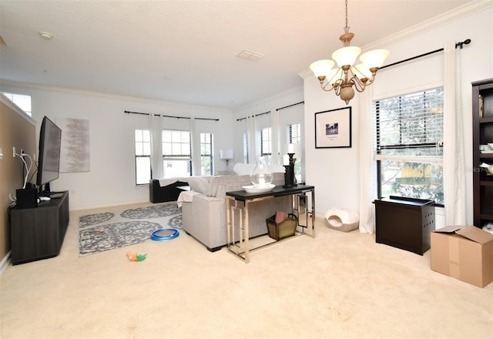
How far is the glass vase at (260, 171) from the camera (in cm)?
284.4
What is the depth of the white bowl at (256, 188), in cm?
273.4
